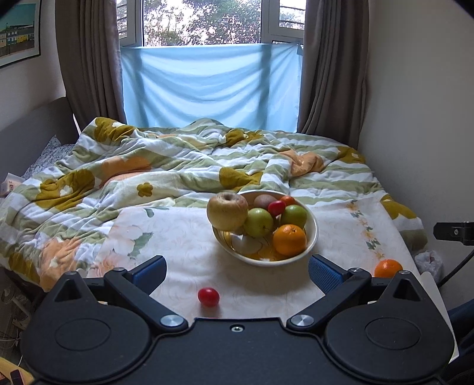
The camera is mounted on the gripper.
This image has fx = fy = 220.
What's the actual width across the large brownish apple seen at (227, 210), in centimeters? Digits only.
6.8
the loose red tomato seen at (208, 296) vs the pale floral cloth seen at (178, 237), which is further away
pale floral cloth
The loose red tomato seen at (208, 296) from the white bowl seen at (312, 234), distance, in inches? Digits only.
8.5
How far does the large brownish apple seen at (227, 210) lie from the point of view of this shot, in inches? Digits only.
13.8
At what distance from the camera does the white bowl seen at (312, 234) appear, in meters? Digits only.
0.390
